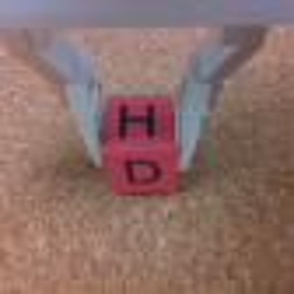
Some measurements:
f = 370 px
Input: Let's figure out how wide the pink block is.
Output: 3.3cm
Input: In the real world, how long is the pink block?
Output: 5.1cm
